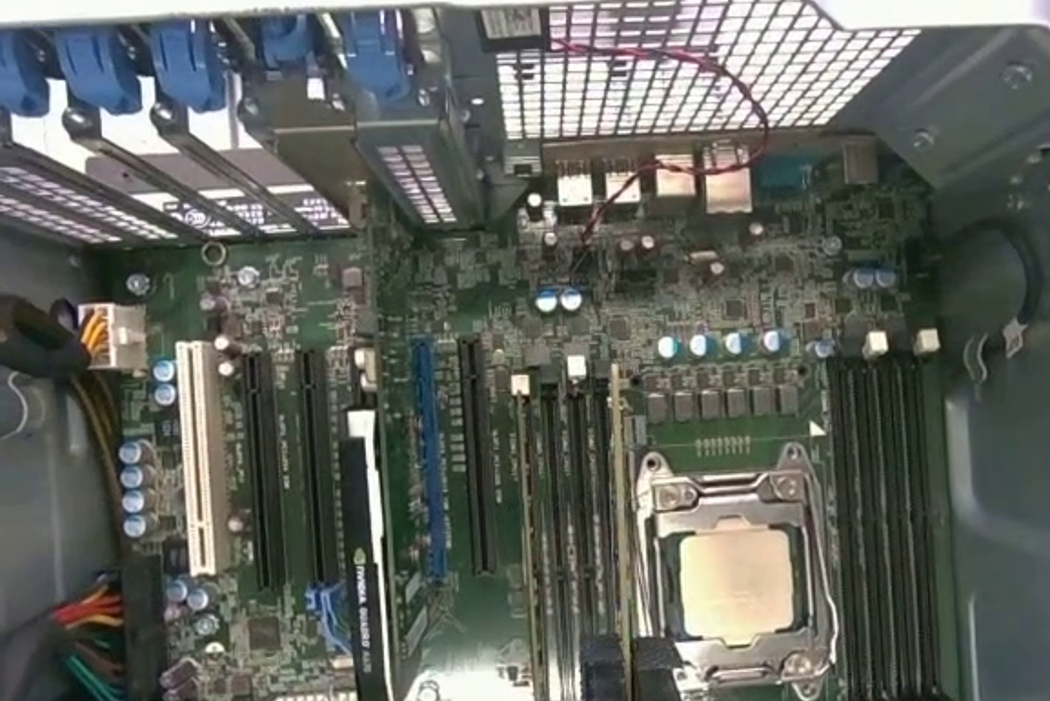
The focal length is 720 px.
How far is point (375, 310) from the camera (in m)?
0.207
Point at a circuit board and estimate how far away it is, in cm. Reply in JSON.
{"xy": [717, 315], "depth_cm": 28.4}
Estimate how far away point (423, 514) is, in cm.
25.4
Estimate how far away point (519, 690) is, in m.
0.278
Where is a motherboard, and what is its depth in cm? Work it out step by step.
Pixel: (532, 436)
Edges: (127, 520), (939, 446)
Apparent size = sqrt((939 - 127)^2 + (520 - 446)^2) = 815 px
True size: about 31.3 cm
Distance = focal length * true size / apparent size = 720 * 31.3 / 815 = 27.7 cm
